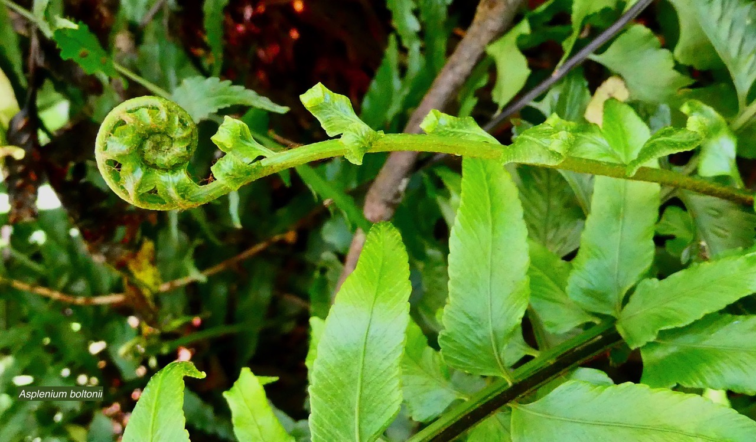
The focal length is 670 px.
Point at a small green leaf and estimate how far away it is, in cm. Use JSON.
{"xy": [482, 274], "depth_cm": 16.4}
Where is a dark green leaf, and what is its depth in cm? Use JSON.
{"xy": [642, 62], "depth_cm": 20.3}
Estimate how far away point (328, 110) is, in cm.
13.2
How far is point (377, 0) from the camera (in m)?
0.296
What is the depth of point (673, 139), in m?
0.141
